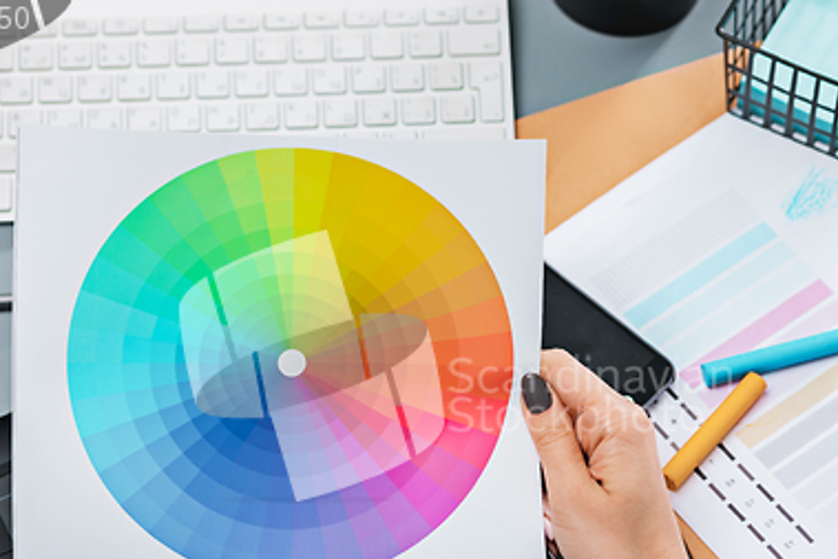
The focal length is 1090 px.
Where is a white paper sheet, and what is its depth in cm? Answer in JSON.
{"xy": [217, 429], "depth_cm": 46.6}
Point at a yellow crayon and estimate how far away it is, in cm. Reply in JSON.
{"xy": [713, 431], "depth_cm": 49.0}
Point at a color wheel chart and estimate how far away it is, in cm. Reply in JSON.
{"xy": [290, 365], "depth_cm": 46.9}
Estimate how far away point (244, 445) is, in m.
0.468
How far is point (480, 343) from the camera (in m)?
0.474
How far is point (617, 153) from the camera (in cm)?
52.9
